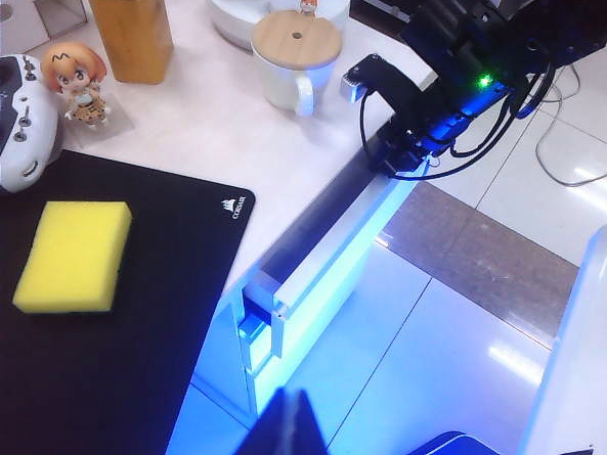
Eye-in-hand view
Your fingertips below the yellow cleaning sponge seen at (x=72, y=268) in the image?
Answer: Yep
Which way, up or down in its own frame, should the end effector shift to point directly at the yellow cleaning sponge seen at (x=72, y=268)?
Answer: Down
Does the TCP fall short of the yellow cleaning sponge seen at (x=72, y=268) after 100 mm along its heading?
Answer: Yep
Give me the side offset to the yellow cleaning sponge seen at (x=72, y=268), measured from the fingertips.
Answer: 8.4 in to the left
